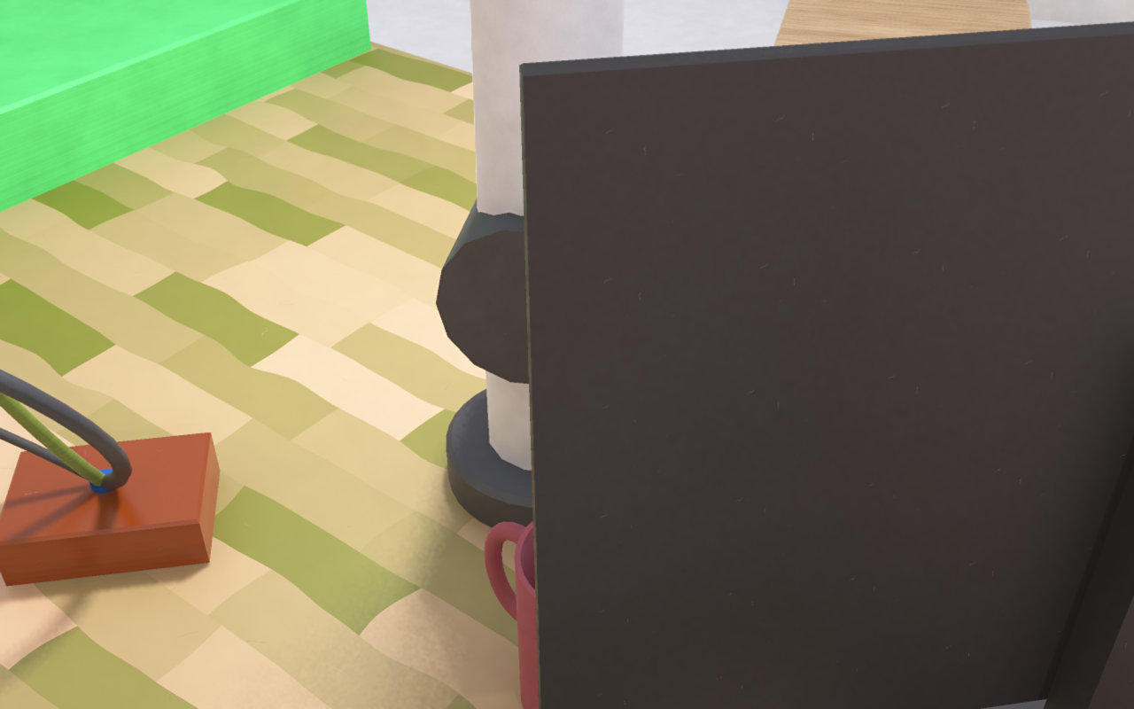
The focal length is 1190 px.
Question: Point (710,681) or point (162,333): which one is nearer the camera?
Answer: point (710,681)

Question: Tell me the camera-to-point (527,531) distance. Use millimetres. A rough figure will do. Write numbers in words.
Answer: six hundred seven millimetres

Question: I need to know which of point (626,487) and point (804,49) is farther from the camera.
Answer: point (626,487)

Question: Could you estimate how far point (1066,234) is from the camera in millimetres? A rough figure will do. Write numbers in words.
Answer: three hundred ninety-six millimetres

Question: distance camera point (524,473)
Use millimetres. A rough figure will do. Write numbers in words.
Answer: seven hundred fifty millimetres

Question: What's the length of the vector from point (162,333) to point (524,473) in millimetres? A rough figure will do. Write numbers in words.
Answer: three hundred fifty-nine millimetres

